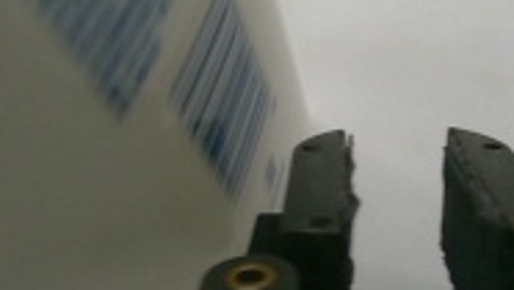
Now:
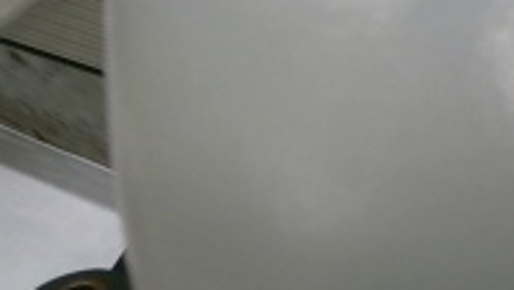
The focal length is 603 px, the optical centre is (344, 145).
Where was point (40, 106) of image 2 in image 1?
out of view
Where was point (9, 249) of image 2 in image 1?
out of view
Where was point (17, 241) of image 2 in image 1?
out of view
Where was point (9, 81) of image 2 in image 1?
out of view
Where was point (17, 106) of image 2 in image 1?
out of view
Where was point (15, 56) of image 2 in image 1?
out of view
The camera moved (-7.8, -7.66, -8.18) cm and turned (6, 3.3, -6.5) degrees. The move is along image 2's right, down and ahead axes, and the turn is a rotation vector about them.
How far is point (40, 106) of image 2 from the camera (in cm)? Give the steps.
In image 1: out of view, so can't triangulate
Depth ~ 28.9 cm
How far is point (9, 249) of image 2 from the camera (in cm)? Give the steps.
In image 1: out of view, so can't triangulate
Depth ~ 27.9 cm
